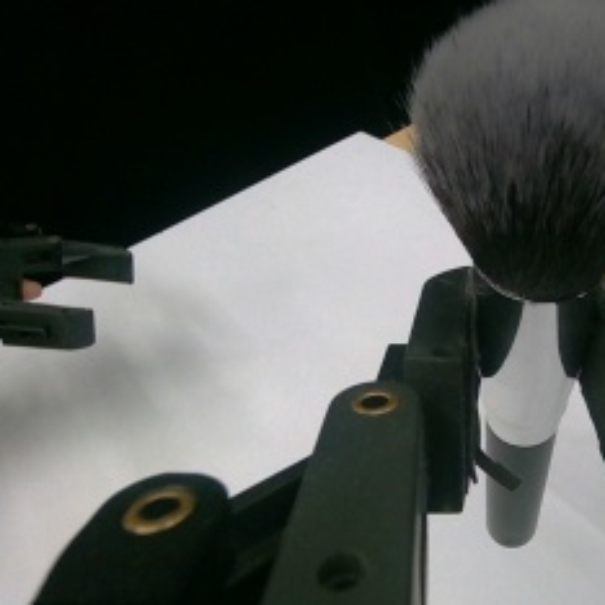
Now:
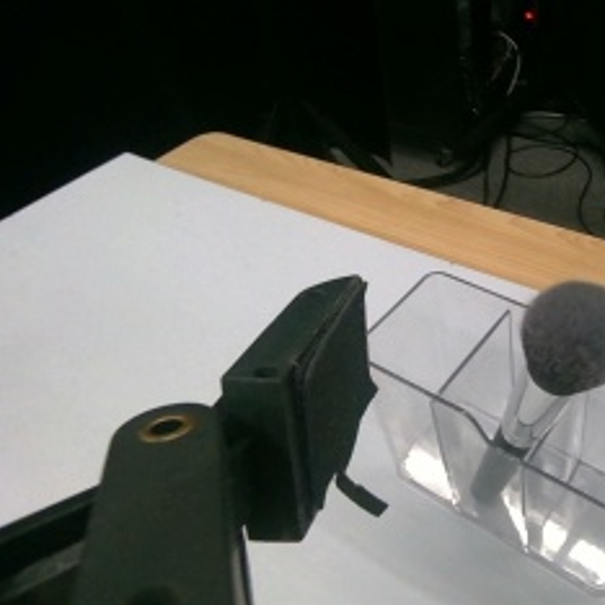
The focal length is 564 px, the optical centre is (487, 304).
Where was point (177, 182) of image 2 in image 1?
[402, 159]
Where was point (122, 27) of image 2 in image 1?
[350, 27]
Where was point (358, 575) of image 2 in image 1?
[565, 524]
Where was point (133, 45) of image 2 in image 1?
[355, 44]
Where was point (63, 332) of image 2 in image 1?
[311, 274]
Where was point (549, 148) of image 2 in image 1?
out of view
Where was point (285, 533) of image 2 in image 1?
on the gripper
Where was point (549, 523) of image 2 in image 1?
out of view
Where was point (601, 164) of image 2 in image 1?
out of view
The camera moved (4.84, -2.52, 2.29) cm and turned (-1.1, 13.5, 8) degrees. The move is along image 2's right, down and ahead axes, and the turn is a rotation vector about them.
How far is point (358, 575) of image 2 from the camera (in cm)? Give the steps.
Match in image 1: (565, 524)
Lens distortion: small
With the camera's turn undone = (565, 524) rotated by (1.1, -13.5, -8) degrees = (460, 506)
Shift in x = 460 - 358 = 102 px
Pixels from centre = 460 - 487 = -27 px
Depth = (focal length × move right - pixels from centre × move ahead) / shift = (564 × 4.84 - (-27) × 2.29) / 102 = (2729.76 - (-61.83)) / 102 = 2791.59 / 102 = 27.4 cm
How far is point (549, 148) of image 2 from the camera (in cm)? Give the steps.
Match in image 1: out of view, so can't triangulate
Depth ≈ 188.8 cm
